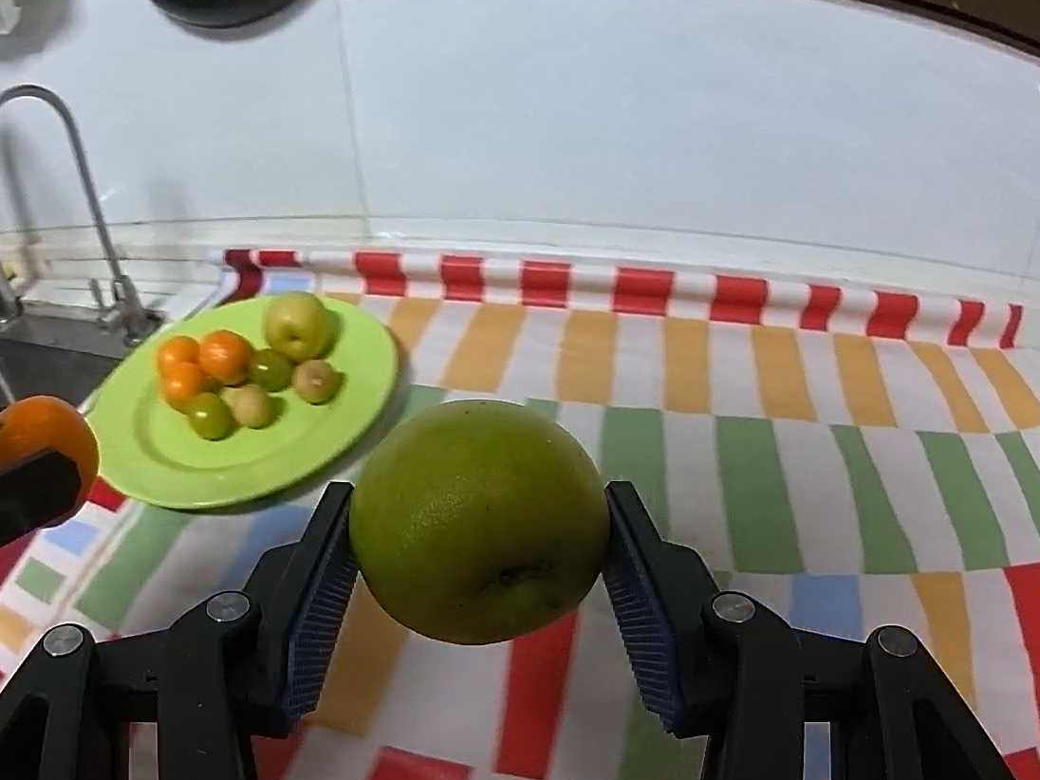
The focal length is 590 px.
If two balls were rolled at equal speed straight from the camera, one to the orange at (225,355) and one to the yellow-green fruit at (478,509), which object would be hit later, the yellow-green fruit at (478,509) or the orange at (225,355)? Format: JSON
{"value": "the orange"}

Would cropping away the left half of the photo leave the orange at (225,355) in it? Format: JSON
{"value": "no"}

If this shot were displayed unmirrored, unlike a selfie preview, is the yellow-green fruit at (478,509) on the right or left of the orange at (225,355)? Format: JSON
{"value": "right"}

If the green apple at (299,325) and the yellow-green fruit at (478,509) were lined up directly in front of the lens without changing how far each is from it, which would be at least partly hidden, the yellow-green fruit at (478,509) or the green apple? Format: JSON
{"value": "the green apple"}

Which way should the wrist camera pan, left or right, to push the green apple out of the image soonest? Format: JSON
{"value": "right"}

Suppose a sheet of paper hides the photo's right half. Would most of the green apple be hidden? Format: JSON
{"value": "no"}

